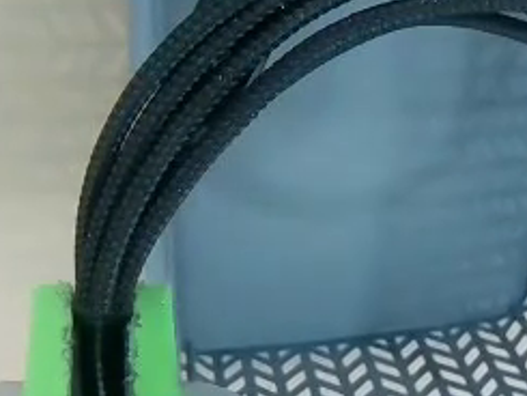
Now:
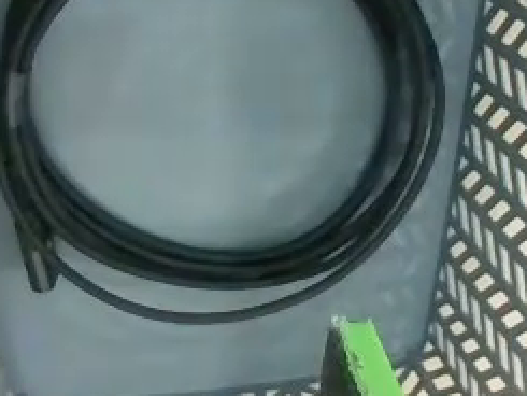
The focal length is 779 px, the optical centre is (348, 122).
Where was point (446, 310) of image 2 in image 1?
out of view
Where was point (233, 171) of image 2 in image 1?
[387, 149]
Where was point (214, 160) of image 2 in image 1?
[372, 140]
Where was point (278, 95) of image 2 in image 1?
[427, 88]
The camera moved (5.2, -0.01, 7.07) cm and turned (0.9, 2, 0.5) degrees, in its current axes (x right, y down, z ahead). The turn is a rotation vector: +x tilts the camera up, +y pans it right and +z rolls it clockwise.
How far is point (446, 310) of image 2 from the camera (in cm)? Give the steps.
Match in image 1: out of view, so can't triangulate
Estimated depth ≈ 35.0 cm
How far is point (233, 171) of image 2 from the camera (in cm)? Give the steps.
Match in image 1: (387, 149)
Lens distortion: small
With the camera's turn undone = (387, 149) rotated by (-0.9, -2, -0.5) degrees = (360, 161)
Disparity in x = 360 − 233 = 127 px
Pixels from centre = 360 − 348 = 12 px
Depth = (focal length × move right − pixels from centre × move ahead) / disparity = (779 × 5.2 − 12 × 7.07) / 127 = (4050.8 − 84.84) / 127 = 3965.96 / 127 = 31.2 cm
